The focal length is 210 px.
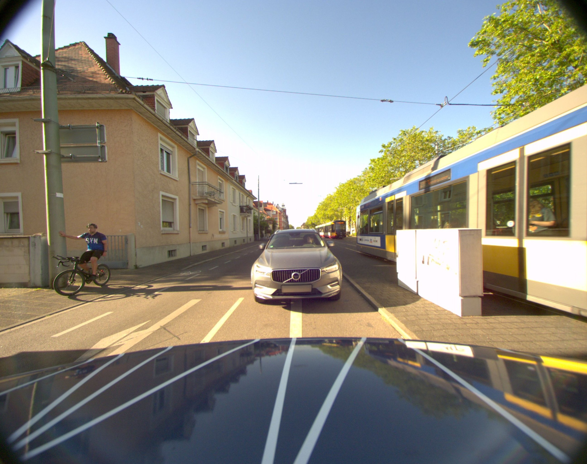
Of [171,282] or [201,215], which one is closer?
[171,282]

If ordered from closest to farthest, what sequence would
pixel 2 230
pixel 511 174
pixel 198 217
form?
pixel 511 174
pixel 2 230
pixel 198 217

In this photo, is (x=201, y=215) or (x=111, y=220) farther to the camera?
(x=201, y=215)

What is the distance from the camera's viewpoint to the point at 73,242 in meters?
6.09

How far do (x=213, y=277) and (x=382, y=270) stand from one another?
260 inches

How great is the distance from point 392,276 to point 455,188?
331 cm

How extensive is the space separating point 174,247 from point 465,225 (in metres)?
13.3

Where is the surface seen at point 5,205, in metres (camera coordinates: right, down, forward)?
(-13.23, -1.32, 9.43)

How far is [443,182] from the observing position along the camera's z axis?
4.97 metres

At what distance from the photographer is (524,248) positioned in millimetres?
3252

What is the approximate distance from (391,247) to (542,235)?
477 cm

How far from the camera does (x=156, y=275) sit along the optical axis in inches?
346

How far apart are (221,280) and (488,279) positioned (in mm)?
7446

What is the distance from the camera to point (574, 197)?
8.75 feet

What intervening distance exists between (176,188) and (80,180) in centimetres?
411

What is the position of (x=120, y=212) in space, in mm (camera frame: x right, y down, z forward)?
(-7788, -965, 9209)

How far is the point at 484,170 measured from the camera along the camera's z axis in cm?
389

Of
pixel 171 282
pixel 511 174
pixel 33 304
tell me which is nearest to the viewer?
pixel 511 174

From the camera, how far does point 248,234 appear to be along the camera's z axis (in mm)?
30371

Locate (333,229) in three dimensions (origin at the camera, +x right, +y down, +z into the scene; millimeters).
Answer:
(7055, -811, 37967)

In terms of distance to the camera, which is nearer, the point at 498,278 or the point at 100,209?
the point at 498,278

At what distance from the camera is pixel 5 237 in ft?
30.1

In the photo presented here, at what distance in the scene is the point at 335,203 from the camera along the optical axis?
6627 cm
